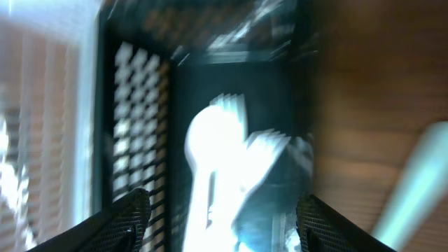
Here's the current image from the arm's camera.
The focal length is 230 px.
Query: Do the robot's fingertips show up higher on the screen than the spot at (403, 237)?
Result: yes
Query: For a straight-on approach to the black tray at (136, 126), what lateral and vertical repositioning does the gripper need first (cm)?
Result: 6.3 cm left and 0.1 cm up
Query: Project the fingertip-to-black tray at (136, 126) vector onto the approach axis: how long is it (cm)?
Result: 7.8 cm
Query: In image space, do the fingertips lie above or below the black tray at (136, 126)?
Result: below
